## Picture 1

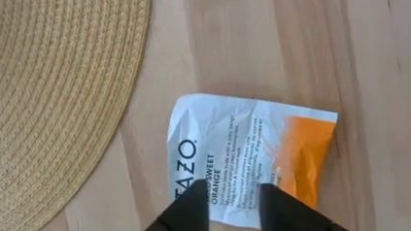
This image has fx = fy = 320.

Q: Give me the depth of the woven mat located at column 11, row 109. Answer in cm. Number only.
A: 18.0
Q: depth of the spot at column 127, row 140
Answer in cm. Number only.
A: 17.5
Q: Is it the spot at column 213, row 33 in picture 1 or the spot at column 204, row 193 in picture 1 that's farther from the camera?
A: spot at column 213, row 33 in picture 1
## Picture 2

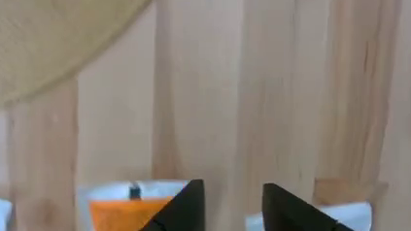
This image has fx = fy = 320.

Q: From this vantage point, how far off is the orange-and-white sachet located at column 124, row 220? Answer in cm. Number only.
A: 17.7
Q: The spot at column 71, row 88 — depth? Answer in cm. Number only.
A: 18.2
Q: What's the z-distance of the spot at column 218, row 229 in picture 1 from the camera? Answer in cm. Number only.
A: 17.1
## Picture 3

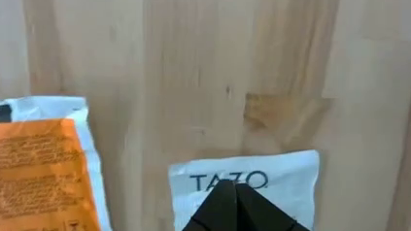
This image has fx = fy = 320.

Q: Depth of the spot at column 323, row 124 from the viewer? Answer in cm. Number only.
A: 14.8
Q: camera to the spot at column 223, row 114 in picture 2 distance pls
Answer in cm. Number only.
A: 17.7
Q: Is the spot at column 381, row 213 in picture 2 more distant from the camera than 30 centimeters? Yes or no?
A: no
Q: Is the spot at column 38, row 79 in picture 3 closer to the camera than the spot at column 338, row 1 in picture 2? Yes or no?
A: yes
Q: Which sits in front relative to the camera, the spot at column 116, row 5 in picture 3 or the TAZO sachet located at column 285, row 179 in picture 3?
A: spot at column 116, row 5 in picture 3
